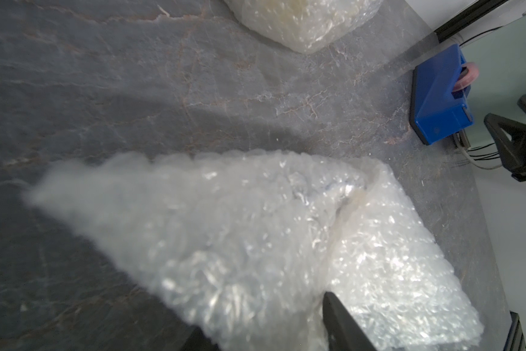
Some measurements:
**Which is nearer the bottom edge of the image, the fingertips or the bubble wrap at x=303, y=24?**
the fingertips

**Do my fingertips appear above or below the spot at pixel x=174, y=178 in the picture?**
below

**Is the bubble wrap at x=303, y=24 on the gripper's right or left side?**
right

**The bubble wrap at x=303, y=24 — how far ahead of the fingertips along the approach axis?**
~89 mm

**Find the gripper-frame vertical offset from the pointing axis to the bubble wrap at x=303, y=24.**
up: 113 mm

